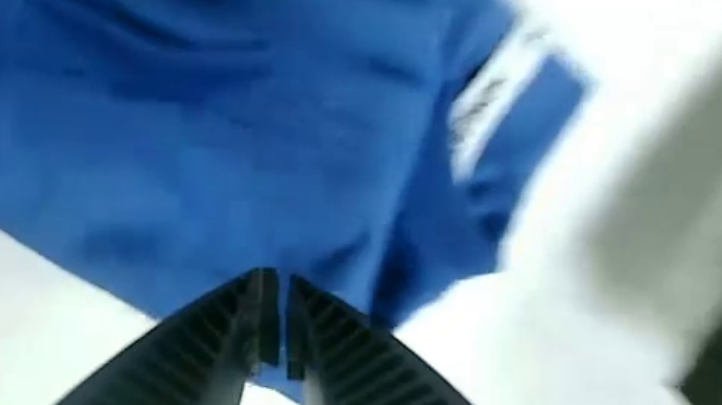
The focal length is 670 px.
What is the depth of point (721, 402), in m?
0.15
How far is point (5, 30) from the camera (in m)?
0.15
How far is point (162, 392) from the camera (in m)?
0.10
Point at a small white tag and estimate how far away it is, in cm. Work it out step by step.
Position in the image: (478, 111)
Opposite edges: (451, 152), (538, 24)
Span in pixels = √((538 - 451)² + (152 - 24)²) = 155 px
Physical span ≈ 3.9 cm
Distance = focal length · physical span / span in pixels = 670 · 3.9 / 155 = 16.9 cm
